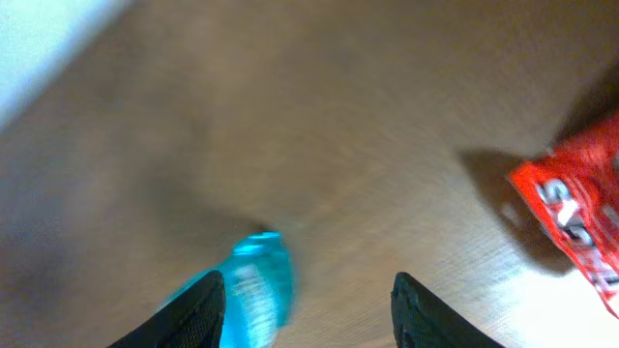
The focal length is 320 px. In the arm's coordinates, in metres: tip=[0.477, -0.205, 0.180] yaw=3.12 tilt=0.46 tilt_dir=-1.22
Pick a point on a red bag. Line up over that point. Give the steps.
Red bag: at (566, 183)
Where the gripper would land: (344, 212)
Error right in the image ≈ 0.160 m
Error up in the image ≈ 0.029 m
Image right, in the arm's axes = (cos(yaw), sin(yaw)) = (cos(3.12), sin(3.12)) = (-1.000, 0.022)
Image up, in the arm's axes = (-sin(yaw), cos(yaw)) = (-0.022, -1.000)
Move = error right × image right + error up × image up = 0.160 × (-1.000, 0.022) + 0.029 × (-0.022, -1.000) = (-0.161, -0.025) m
Goal = tip + move = (0.477, -0.205) + (-0.161, -0.025) = (0.316, -0.230) m
Length of the move = √((-0.161)² + (-0.025)²) = 0.163 m
Lined up before moving (within 0.02 m)? 0.163 ≥ 0.02, so no
